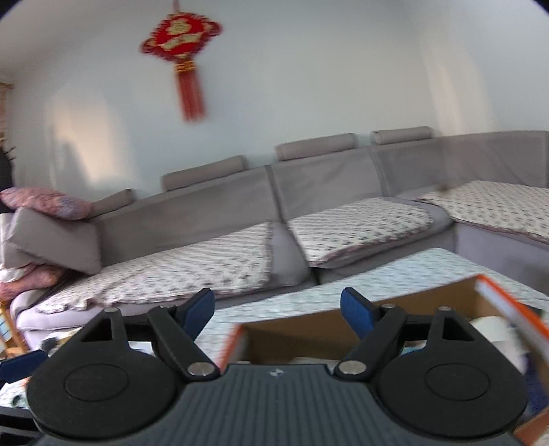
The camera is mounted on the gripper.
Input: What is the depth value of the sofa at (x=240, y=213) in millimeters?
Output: 1243
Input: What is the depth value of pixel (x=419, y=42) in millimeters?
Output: 1184
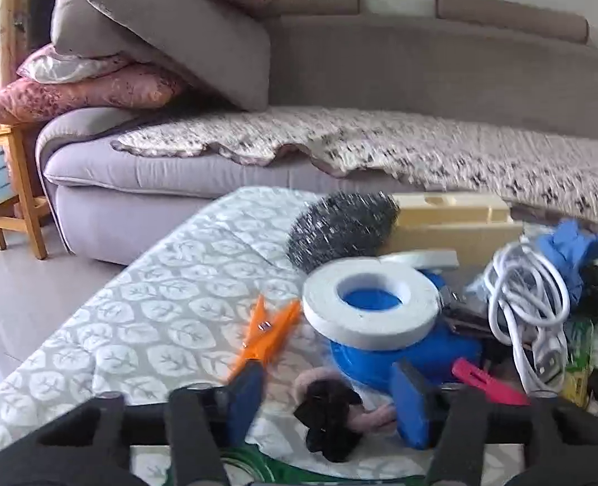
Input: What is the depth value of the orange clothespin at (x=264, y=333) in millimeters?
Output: 165
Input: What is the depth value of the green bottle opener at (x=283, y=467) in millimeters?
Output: 113
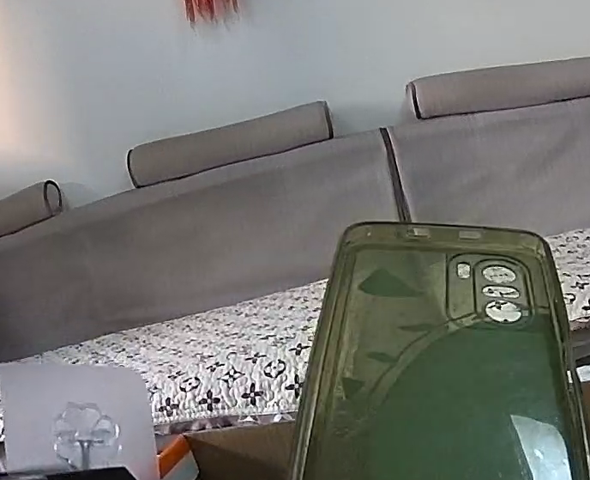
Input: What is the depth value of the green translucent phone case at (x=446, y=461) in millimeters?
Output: 111
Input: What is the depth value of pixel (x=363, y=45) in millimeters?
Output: 1348
